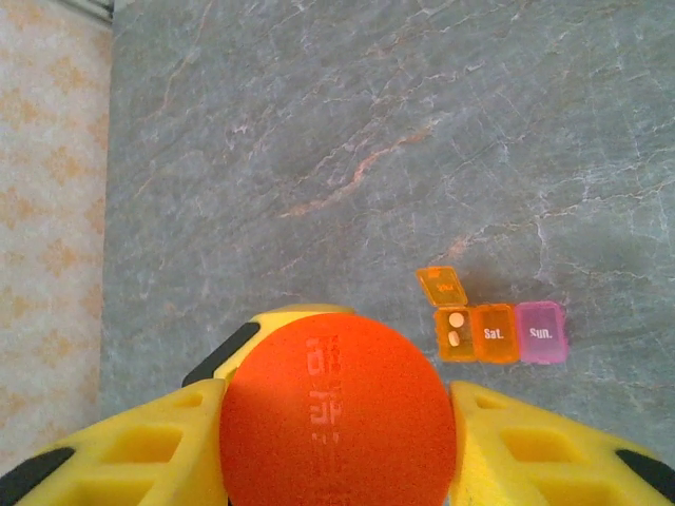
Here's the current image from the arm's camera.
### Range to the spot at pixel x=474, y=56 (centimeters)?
Looks like 32.0 cm.

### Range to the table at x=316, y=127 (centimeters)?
Looks like 40.3 cm.

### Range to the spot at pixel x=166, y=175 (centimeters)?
Looks like 53.9 cm.

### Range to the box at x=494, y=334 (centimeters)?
Looks like 28.5 cm.

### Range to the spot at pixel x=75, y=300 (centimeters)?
Looks like 66.2 cm.

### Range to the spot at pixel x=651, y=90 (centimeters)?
Looks like 25.8 cm.

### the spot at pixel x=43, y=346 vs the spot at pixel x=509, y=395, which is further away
I think the spot at pixel x=43, y=346.

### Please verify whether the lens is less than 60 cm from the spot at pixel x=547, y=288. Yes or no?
yes

